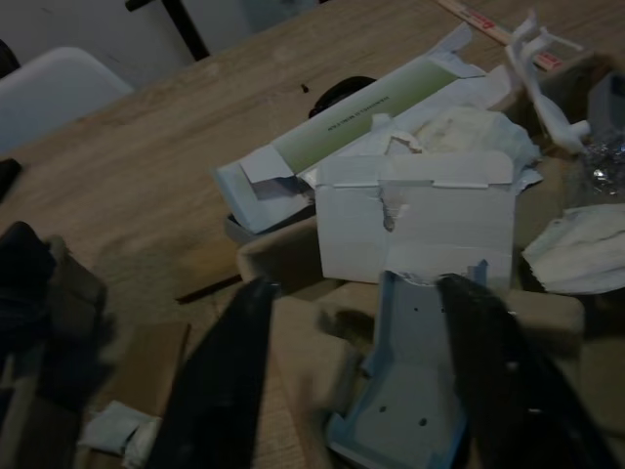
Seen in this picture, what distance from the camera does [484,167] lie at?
0.152 m

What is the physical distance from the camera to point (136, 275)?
0.953 ft

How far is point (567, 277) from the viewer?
0.471 feet

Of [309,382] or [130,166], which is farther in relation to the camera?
[130,166]

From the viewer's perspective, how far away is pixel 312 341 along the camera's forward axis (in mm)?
155

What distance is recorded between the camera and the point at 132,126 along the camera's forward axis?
454 millimetres

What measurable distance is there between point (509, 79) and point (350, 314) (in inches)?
6.16

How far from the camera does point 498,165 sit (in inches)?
5.90

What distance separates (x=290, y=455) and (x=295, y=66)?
36.5 cm

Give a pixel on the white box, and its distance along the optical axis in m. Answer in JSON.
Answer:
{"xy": [415, 230], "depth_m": 0.157}

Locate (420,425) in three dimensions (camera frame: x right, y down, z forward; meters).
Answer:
(0.034, 0.065, 0.129)

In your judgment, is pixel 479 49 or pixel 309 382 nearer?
pixel 309 382

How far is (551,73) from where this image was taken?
209 mm

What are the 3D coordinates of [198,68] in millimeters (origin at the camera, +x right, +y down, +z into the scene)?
(-151, -202, 492)

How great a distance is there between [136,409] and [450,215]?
0.199 metres

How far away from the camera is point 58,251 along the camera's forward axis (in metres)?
0.244
